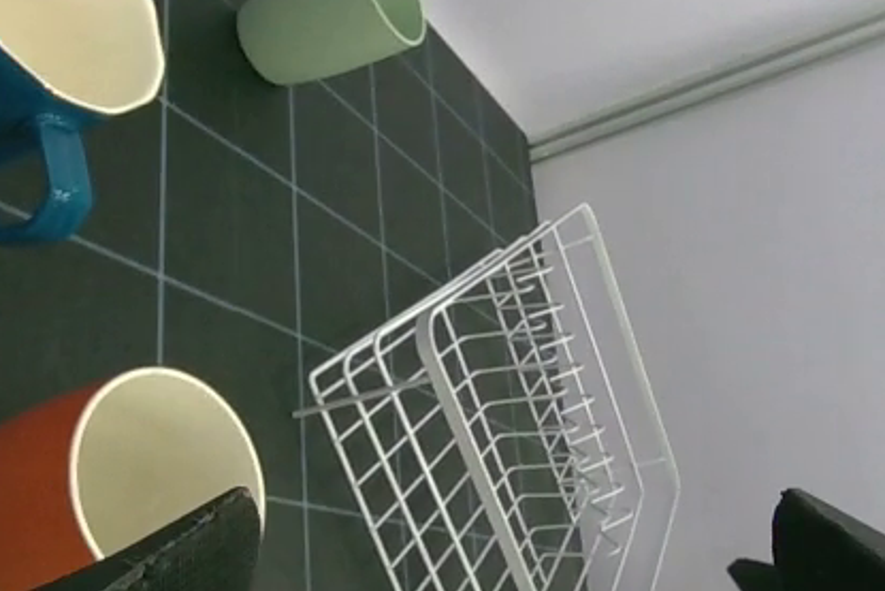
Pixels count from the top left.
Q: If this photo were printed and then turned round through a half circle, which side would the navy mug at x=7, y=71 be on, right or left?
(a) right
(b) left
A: (a) right
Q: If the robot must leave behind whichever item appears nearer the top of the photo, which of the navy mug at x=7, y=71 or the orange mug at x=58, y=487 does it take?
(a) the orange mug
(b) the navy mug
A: (a) the orange mug
